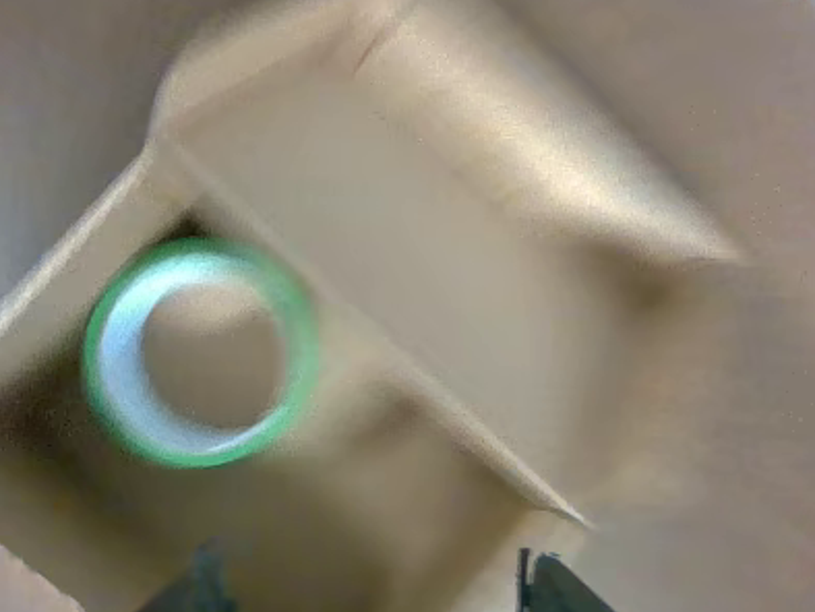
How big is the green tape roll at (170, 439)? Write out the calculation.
Real size ≈ 10.7 cm
Edges: (83, 352), (317, 352)
Size in pixels = 317 - 83 = 234 px
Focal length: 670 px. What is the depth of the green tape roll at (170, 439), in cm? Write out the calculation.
Depth = focal length × real size / size in pixels = 670 × 10.7 / 234 = 30.6 cm
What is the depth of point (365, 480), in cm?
33.6
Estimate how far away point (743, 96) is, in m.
0.35
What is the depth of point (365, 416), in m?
0.34
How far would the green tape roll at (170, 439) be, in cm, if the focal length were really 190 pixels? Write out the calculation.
Depth = focal length × real size / size in pixels = 190 × 10.7 / 234 = 8.7 cm
